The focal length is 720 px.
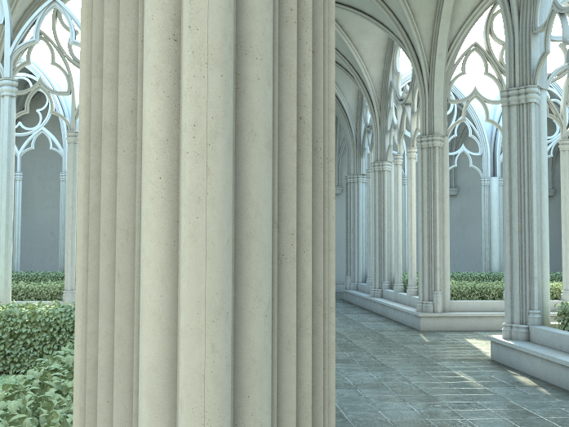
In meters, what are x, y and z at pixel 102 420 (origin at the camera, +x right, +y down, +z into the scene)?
(-0.47, 0.53, 1.85)

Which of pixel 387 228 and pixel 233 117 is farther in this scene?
pixel 387 228

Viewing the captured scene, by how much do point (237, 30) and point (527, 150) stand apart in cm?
959

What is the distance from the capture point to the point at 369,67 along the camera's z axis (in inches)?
767

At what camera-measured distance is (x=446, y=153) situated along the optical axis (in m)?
15.4

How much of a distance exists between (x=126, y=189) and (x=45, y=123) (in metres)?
22.6

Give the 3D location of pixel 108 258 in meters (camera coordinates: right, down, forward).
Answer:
(-0.46, 0.12, 1.87)

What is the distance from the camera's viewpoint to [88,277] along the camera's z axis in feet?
6.26

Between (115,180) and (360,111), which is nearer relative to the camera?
(115,180)

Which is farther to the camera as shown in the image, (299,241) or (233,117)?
(299,241)

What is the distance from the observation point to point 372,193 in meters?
20.0

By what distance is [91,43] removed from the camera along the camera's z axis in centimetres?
195

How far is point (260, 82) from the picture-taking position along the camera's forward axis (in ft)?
5.94

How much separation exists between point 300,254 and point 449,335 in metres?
12.9

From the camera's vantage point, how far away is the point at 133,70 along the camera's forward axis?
1872 millimetres

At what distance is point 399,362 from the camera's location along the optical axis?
1070 cm

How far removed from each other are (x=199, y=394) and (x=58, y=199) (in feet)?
87.7

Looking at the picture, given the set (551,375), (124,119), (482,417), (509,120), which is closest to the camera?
(124,119)

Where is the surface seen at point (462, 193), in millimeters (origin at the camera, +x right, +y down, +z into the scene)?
(6988, -771, 28538)

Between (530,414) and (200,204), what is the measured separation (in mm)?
6669

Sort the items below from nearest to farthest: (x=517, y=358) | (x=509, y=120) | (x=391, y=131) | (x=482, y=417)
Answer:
(x=482, y=417)
(x=517, y=358)
(x=509, y=120)
(x=391, y=131)

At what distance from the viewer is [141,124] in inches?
72.3

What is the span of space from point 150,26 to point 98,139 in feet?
1.11
